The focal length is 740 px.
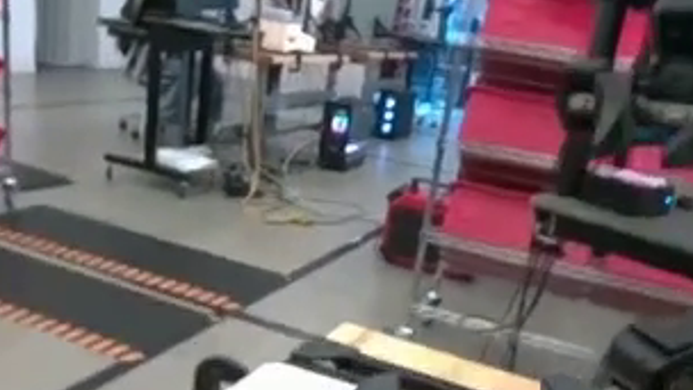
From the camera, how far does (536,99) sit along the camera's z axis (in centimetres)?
245.4

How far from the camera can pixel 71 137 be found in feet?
16.757

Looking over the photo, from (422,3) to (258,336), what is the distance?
12.020 feet

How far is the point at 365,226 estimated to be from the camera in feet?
13.919

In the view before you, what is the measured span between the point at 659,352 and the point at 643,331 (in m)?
0.033

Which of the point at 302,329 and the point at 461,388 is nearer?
the point at 461,388

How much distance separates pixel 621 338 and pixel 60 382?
202.8 centimetres

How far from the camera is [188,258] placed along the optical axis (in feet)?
11.296

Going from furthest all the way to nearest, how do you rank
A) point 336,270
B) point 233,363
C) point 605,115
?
point 336,270, point 233,363, point 605,115

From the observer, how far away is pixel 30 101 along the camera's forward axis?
5.649 metres

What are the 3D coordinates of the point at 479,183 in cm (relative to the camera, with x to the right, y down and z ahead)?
(47.8, -3.6, 263.2)

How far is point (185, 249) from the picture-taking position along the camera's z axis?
353.6cm

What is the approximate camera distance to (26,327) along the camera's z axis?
261.8 centimetres

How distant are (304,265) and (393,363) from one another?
106.44 inches

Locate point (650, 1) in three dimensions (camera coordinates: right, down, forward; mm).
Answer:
(506, -320, 1235)

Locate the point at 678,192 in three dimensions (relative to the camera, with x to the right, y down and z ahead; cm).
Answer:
(67.7, -0.5, 146.9)

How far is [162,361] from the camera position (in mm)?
2500

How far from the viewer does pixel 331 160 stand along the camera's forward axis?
5390 mm

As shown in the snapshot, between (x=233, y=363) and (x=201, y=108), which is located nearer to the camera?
(x=233, y=363)

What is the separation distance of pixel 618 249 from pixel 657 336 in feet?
1.686

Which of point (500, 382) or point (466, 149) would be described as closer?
point (500, 382)

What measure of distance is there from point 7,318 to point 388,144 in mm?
3856

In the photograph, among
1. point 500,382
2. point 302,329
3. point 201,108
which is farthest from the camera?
point 201,108
